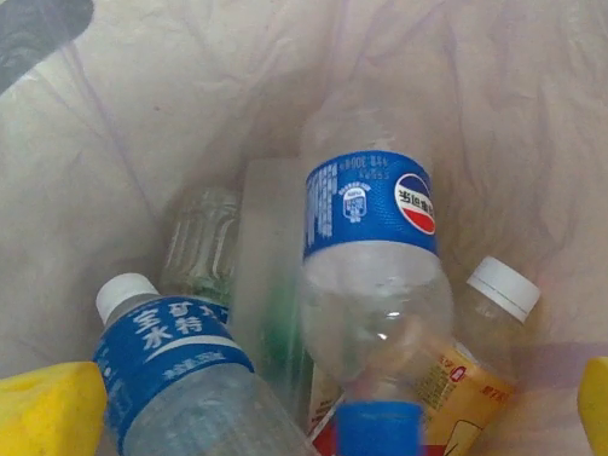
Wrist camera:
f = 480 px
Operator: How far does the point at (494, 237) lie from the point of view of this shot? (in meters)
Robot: 0.248m.
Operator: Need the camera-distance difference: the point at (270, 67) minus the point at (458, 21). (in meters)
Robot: 0.066m.
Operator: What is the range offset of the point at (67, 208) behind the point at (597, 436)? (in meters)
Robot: 0.159m.
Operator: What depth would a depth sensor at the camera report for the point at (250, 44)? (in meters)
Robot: 0.232m.
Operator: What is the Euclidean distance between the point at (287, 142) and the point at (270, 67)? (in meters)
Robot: 0.064m.
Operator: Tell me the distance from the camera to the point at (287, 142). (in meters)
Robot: 0.304m.
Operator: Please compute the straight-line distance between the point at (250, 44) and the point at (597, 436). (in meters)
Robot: 0.212m.
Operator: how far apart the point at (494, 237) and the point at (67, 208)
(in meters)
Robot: 0.221m.
